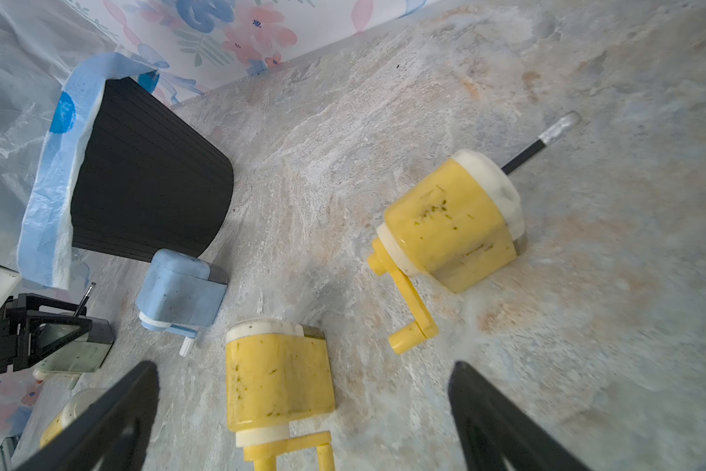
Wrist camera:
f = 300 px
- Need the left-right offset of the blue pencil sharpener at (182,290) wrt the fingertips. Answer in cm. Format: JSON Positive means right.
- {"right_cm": -13.5}
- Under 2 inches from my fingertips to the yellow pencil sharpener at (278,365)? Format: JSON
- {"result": false}
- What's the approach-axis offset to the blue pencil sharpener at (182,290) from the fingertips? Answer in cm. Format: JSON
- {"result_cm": 18.4}
